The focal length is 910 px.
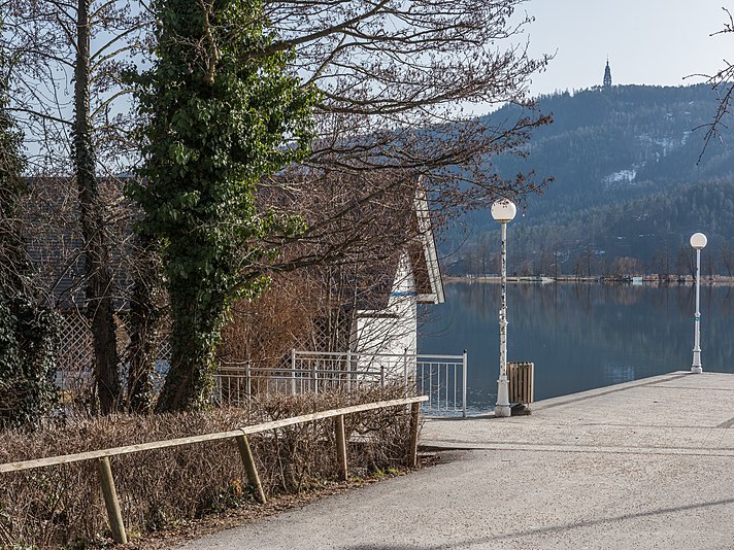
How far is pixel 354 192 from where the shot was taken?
18180mm

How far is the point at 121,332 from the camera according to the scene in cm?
1613

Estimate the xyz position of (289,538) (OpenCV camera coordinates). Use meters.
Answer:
(-0.72, 2.44, 8.40)

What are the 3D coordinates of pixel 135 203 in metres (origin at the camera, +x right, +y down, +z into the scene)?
(-3.51, -1.09, 13.83)

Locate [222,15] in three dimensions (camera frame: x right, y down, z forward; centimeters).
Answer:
(-198, -355, 1244)

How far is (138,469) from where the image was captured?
28.5 ft

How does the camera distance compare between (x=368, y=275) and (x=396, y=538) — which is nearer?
(x=396, y=538)

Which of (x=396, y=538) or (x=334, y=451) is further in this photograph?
(x=334, y=451)

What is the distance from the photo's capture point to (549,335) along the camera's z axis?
69179mm

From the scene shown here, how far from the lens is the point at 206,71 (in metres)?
12.1

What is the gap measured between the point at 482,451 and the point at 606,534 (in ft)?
14.8

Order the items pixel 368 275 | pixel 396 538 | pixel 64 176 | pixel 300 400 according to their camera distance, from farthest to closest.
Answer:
pixel 368 275, pixel 64 176, pixel 300 400, pixel 396 538

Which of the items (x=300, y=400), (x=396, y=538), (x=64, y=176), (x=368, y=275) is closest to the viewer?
(x=396, y=538)

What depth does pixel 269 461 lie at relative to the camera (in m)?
10.2

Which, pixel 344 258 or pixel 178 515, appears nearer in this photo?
pixel 178 515

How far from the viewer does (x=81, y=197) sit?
13.4 m

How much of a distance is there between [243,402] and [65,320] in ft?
21.9

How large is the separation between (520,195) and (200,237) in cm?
460

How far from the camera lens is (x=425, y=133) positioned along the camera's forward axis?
44.2ft

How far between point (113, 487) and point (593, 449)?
7.19 m

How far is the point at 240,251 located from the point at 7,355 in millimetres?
3881

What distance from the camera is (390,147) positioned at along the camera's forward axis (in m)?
13.6

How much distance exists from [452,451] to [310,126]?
16.7 ft
